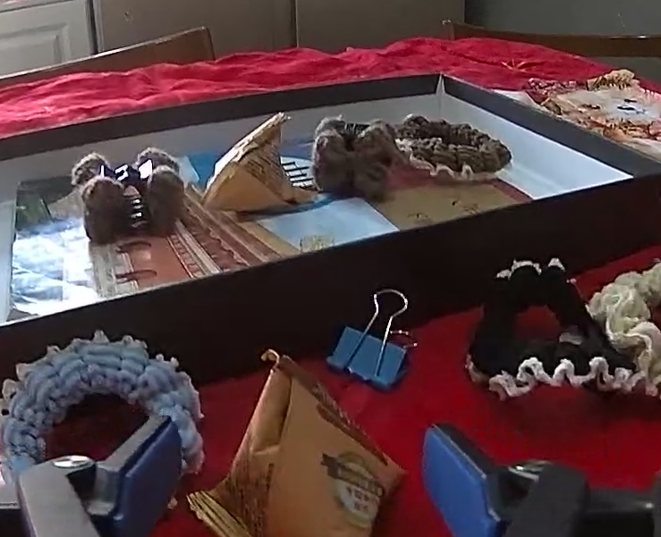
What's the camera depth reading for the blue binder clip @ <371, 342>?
231 mm

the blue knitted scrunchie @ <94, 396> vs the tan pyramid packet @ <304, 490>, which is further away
the blue knitted scrunchie

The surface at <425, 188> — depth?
359 mm

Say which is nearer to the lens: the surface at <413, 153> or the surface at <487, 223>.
the surface at <487, 223>

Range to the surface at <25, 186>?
359 mm

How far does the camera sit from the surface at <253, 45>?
1463 mm

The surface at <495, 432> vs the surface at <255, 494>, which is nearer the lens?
the surface at <255, 494>

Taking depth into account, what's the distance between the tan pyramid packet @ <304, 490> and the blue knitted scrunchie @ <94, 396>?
88 mm

